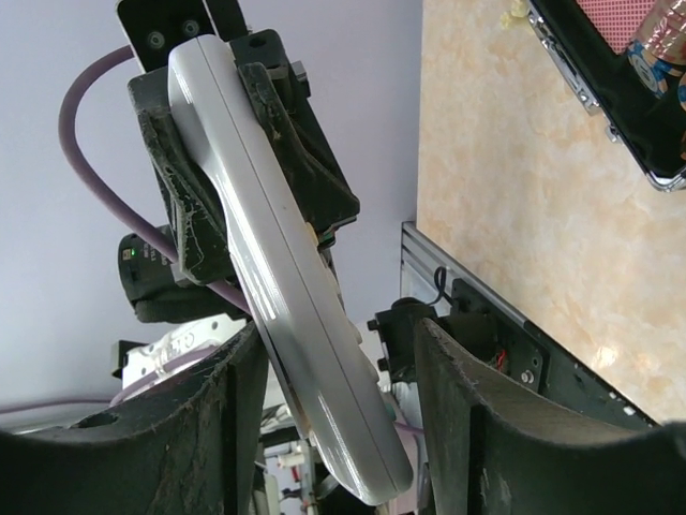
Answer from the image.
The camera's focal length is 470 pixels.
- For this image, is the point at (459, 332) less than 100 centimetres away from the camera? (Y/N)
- Y.
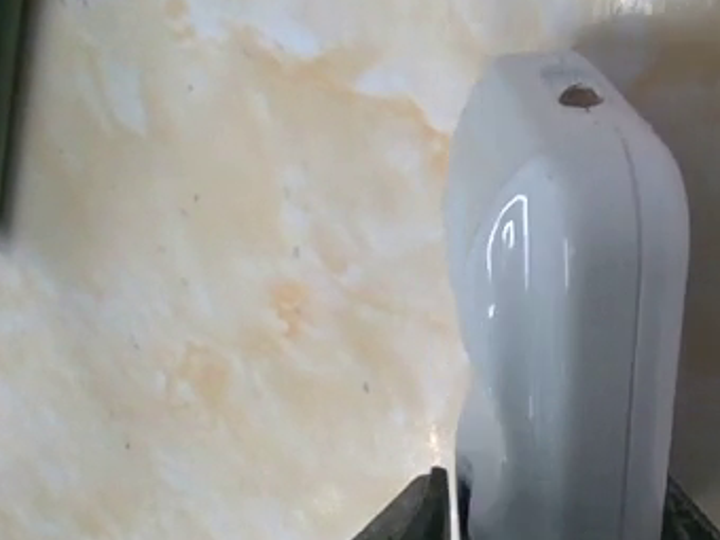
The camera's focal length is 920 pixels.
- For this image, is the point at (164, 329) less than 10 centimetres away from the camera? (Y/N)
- N.
